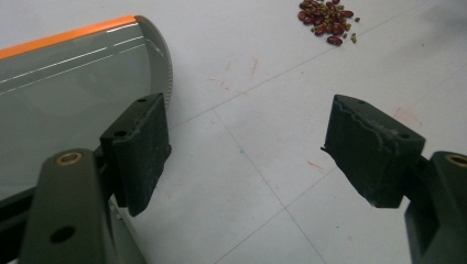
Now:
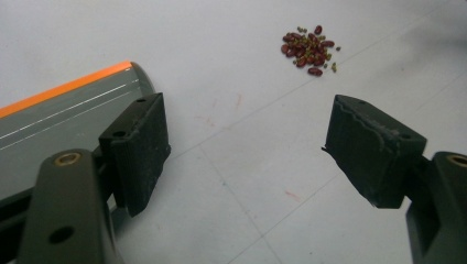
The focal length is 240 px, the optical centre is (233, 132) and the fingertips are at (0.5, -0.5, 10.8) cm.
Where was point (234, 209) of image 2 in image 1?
[253, 179]
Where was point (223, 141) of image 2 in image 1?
[238, 106]
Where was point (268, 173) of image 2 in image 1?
[288, 142]
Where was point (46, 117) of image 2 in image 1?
[40, 68]
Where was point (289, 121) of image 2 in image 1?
[308, 89]
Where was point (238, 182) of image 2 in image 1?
[257, 150]
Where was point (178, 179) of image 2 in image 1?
[190, 145]
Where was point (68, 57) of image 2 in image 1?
[61, 6]
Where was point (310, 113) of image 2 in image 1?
[330, 83]
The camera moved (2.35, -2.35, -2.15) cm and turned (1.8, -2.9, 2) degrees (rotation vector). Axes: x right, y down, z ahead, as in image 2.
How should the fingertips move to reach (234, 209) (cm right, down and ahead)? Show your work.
Match in image 1: (253, 179)
Lens distortion: small
Without the rotation = (253, 179) rotated by (-1.8, 2.9, -2) degrees = (267, 186)
Parallax in x = 267 − 234 = 33 px
Pixels from centre = 267 − 233 = 34 px
Depth = (focal length × move right − pixels from centre × move ahead) ÷ parallax = (240 × 2.35 − 34 × (-2.15)) ÷ 33 = (564 − (-73.1)) ÷ 33 = 637.1 ÷ 33 = 19.3 cm
Right of the camera = (x − centre x) × depth ÷ focal length = (234 − 233) × 19.3 ÷ 240 = 0.1 cm
Down from the camera = (y − centre y) × depth ÷ focal length = (209 − 132) × 19.3 ÷ 240 = 6.2 cm
Offset = (right, down, depth) − fingertips = (0.1, 6.2, 19.3) − (0.5, -0.5, 10.8) = (-0.4, 6.7, 8.5) cm
Would the fingertips close on that exact spot? no
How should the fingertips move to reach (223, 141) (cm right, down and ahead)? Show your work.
Match in image 1: (238, 106)
Lens distortion: small
Without the rotation = (238, 106) rotated by (-1.8, 2.9, -2) degrees = (249, 113)
Parallax in y = 113 − 141 = -28 px
Pixels from centre = 113 − 132 = -19 px
Depth = (focal length × move down − pixels from centre × move ahead) ÷ parallax = (240 × (-2.35) − (-19) × (-2.15)) ÷ (-28) = (-564 − 40.85) ÷ (-28) = -604.85 ÷ (-28) = 21.6 cm
Right of the camera = (x − centre x) × depth ÷ focal length = (223 − 233) × 21.6 ÷ 240 = -0.9 cm
Down from the camera = (y − centre y) × depth ÷ focal length = (141 − 132) × 21.6 ÷ 240 = 0.8 cm
Offset = (right, down, depth) − fingertips = (-0.9, 0.8, 21.6) − (0.5, -0.5, 10.8) = (-1.4, 1.3, 10.8) cm
Would the fingertips close on that exact spot? no
